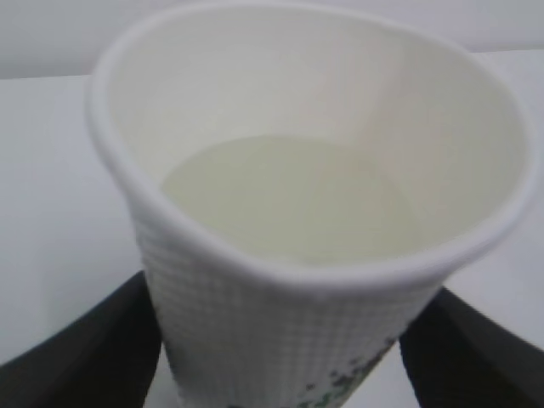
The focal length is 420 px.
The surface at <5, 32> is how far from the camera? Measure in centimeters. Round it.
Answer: 23 centimeters or so.
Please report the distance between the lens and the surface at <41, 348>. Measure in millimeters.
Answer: The depth is 79 millimeters.
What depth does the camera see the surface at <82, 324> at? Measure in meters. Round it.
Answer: 0.09 meters or so.
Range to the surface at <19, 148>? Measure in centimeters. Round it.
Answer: 21 centimeters from the camera.
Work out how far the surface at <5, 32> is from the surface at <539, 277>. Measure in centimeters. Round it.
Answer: My estimate is 30 centimeters.
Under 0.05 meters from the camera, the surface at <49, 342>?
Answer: No.
